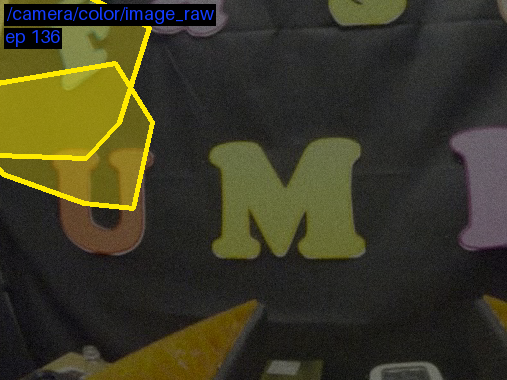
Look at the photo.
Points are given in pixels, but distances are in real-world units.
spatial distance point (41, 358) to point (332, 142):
117.6 centimetres
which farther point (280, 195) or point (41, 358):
point (41, 358)
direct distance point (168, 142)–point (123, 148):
13.2 centimetres
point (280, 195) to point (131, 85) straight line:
50.8 centimetres
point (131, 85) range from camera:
102.1 centimetres
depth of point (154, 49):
101.2 centimetres
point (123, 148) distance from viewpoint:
101.8 centimetres
